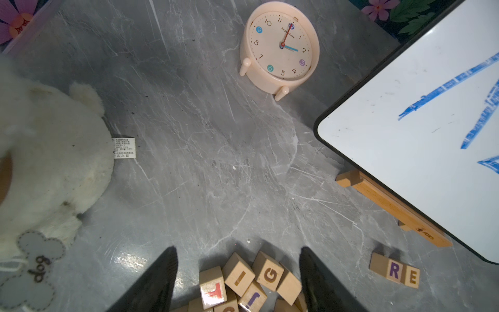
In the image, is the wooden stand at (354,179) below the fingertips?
no
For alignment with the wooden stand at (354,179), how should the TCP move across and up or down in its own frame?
16.9 cm right, then 5.7 cm down
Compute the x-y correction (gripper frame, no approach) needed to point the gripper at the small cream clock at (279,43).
5.9 cm right, then 11.3 cm up
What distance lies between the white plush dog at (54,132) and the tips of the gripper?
approx 16.7 cm
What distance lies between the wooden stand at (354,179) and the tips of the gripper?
approx 23.6 cm
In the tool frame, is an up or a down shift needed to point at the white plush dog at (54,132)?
up
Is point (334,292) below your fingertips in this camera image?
yes
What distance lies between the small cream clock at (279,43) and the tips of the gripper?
approx 28.2 cm
